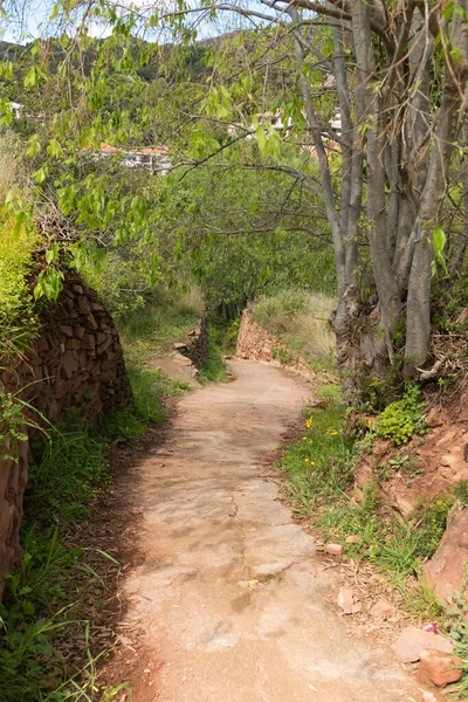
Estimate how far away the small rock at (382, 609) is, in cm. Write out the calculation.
Edges: (369, 610), (394, 610)
Real size ≈ 15.0 cm
Size in the image = 394 - 369 = 25 px
Focal length ≈ 570 px
Depth = focal length · real size / size in the image = 570 · 15.0 / 25 = 342.0 cm
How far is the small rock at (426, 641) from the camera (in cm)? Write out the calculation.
Edges: (394, 652), (449, 639)
Real size ≈ 30.3 cm
Size in the image = √((449 - 394)² + (652 - 639)²) = 57 px
Depth = focal length · real size / size in the image = 570 · 30.3 / 57 = 303.0 cm
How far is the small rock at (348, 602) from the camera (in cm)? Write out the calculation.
Edges: (348, 588), (348, 615)
Real size ≈ 16.6 cm
Size in the image = 615 - 588 = 27 px
Depth = focal length · real size / size in the image = 570 · 16.6 / 27 = 350.4 cm
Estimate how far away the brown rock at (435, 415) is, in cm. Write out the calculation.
Edges: (435, 406), (435, 427)
Real size ≈ 15.6 cm
Size in the image = 427 - 406 = 21 px
Depth = focal length · real size / size in the image = 570 · 15.6 / 21 = 423.4 cm
